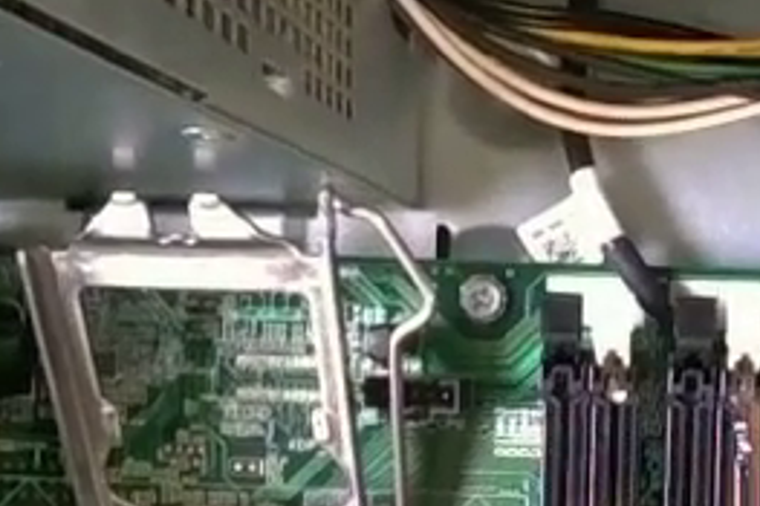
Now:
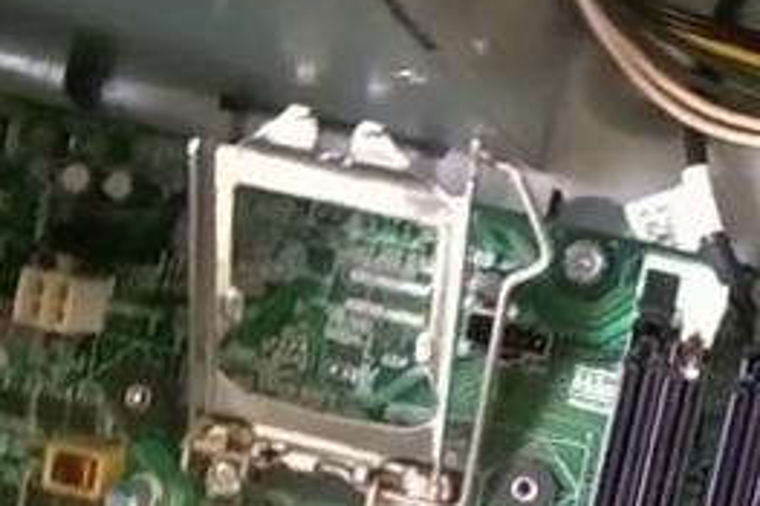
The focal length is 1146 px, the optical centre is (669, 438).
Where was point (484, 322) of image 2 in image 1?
[382, 384]
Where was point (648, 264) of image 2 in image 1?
[550, 287]
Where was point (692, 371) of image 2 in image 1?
[618, 393]
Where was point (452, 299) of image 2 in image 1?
[337, 367]
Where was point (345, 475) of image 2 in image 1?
out of view
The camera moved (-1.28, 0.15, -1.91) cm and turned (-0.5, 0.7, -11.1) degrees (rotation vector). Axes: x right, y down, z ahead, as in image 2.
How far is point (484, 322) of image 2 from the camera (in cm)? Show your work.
In image 1: (382, 384)
Lens distortion: small
With the camera's turn undone = (382, 384) rotated by (0.5, -0.7, 11.1) degrees = (384, 318)
Disparity in x = 384 − 484 = -100 px
Pixels from centre = 384 − 669 = -285 px
Depth = (focal length × move right − pixels from centre × move ahead) / disparity = (1146 × (-1.28) − (-285) × (-1.91)) / (-100) = (-1466.88 − 544.35) / (-100) = -2011.23 / (-100) = 20.1 cm
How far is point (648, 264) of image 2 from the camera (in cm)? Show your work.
In image 1: (550, 287)
Lens distortion: small
With the camera's turn undone = (550, 287) rotated by (0.5, -0.7, 11.1) degrees = (568, 255)
Disparity in x = 568 − 648 = -80 px
Pixels from centre = 568 − 669 = -101 px
Depth = (focal length × move right − pixels from centre × move ahead) / disparity = (1146 × (-1.28) − (-101) × (-1.91)) / (-80) = (-1466.88 − 192.91) / (-80) = -1659.79 / (-80) = 20.7 cm
